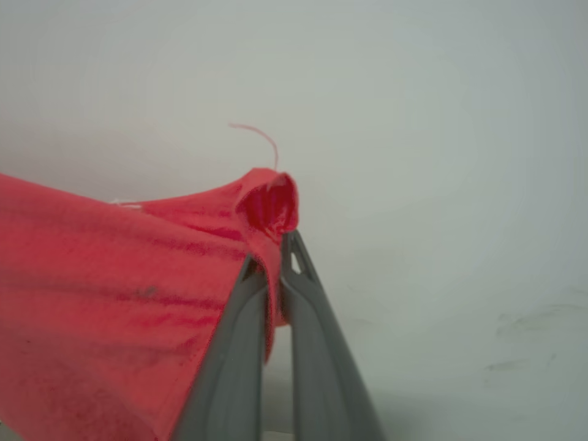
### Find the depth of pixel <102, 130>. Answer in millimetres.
234 mm

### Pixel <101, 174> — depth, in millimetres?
254 mm

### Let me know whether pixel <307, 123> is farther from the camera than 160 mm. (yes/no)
yes

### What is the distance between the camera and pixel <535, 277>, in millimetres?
336 mm

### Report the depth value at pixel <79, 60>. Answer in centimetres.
20.7 cm

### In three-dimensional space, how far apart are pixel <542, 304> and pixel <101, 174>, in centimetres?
49.5 cm

